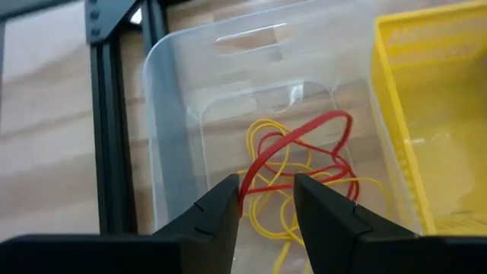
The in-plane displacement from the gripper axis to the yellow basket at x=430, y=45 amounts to 13.0 centimetres to the right and 5.9 centimetres up.
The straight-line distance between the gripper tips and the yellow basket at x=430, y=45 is 17.6 centimetres.
